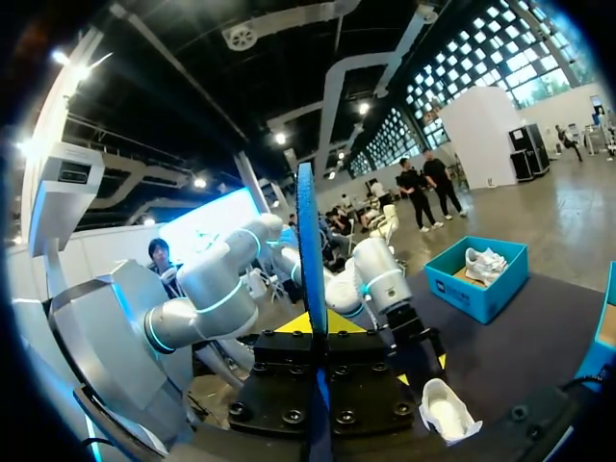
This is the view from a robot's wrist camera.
Depth of the spot at column 428, row 373 from the viewer? Reply in plain English.
Answer: 1.4 ft.
How far off is the spot at column 199, row 138 from whoever took this picture? Reply in plain English.
Answer: 13.5 ft from the camera.
whats closer to the camera the spot at column 434, row 207 or the spot at column 223, row 168
Reply in plain English.
Answer: It's the spot at column 434, row 207.
